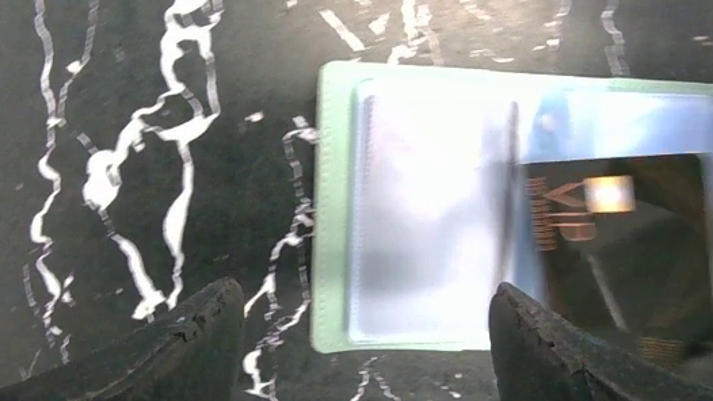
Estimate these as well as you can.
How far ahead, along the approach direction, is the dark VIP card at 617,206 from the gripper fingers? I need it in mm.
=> About 32 mm
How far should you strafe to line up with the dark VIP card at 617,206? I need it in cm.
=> 7.4 cm to the right
